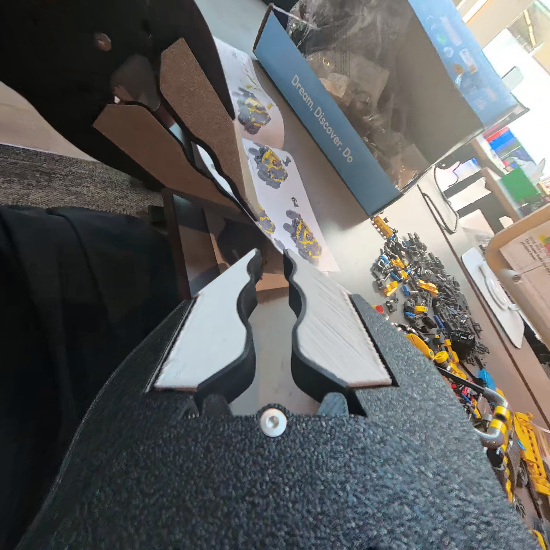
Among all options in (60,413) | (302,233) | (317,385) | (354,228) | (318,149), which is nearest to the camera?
(317,385)

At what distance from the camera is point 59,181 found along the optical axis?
0.767 meters

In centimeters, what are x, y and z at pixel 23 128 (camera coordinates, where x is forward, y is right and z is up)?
(77.1, -84.2, 48.9)

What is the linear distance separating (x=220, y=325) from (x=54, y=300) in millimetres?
198

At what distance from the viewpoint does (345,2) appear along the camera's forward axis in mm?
294

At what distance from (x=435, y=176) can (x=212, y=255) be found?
764 mm

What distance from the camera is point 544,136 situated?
4063 millimetres

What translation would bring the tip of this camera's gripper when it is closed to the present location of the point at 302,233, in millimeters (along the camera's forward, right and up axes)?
(105, 32, 33)

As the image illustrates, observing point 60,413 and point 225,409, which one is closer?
point 225,409

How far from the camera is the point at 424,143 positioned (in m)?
0.366

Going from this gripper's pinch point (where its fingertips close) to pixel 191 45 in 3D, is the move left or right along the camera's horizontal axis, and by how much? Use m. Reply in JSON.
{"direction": "left", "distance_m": 0.041}

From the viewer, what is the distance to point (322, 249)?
268mm

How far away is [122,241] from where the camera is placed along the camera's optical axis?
0.269 m

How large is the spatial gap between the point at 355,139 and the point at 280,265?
235 mm

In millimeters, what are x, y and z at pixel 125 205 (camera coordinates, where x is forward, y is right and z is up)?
(858, -554, 257)

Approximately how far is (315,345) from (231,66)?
15.22 inches

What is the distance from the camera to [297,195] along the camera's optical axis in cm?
27.7

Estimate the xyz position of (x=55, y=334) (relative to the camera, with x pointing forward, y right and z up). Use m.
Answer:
(0.182, -0.173, -0.047)

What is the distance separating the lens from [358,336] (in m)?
0.078

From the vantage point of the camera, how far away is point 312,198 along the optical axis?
0.301 m

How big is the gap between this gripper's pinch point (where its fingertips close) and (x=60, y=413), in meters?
0.195

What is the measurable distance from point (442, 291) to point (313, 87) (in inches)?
14.77

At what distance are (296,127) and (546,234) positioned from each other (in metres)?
0.462

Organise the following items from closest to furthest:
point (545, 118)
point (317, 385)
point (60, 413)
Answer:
point (317, 385), point (60, 413), point (545, 118)

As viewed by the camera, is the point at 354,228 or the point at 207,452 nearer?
the point at 207,452

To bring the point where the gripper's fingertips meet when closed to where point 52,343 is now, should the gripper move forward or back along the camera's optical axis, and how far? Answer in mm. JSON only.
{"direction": "forward", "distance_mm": 26}

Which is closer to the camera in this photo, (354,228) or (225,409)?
(225,409)
